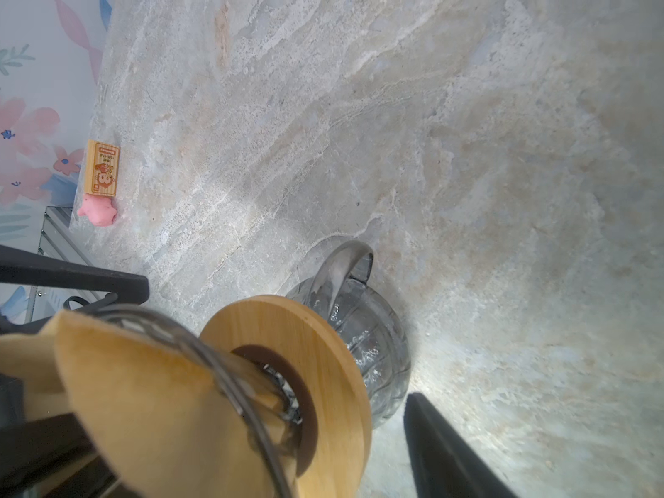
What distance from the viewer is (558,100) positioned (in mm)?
171

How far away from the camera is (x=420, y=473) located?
80 mm

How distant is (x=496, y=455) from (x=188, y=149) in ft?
1.184

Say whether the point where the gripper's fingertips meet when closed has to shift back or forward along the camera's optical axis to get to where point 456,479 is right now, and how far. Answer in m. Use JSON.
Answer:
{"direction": "back", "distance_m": 0.031}

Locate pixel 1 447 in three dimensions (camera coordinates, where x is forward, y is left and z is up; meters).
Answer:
(0.063, 0.082, -0.046)

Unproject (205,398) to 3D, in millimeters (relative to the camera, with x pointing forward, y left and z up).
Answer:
(72, 34, -37)

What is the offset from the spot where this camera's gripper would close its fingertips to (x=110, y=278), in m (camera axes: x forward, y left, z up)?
(0.037, 0.103, 0.037)

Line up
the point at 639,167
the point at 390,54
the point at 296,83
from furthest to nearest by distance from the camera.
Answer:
1. the point at 296,83
2. the point at 390,54
3. the point at 639,167

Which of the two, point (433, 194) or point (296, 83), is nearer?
point (433, 194)

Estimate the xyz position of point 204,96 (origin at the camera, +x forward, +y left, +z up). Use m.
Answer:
(0.277, 0.132, 0.147)

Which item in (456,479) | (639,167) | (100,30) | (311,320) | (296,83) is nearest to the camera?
(456,479)

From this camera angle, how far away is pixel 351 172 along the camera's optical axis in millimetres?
221

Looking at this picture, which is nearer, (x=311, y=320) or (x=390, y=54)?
(x=311, y=320)

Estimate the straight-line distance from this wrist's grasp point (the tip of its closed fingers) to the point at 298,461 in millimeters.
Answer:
48

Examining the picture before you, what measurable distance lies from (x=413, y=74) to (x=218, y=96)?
0.607 feet

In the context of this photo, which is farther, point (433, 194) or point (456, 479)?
point (433, 194)

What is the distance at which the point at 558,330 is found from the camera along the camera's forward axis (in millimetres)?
176

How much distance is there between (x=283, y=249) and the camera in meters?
0.248

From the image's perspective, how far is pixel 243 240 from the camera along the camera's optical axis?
26.6 cm

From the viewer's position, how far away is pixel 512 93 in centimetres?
17.9

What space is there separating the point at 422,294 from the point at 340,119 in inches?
5.55

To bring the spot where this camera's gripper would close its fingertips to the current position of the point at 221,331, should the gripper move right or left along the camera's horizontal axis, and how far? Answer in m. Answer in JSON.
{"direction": "left", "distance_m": 0.048}

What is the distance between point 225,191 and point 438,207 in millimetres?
197

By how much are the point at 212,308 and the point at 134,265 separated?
0.138 m

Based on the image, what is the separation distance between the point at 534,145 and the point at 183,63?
1.074ft

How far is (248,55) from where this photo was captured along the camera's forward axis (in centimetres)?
25.4

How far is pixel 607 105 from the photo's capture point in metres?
0.164
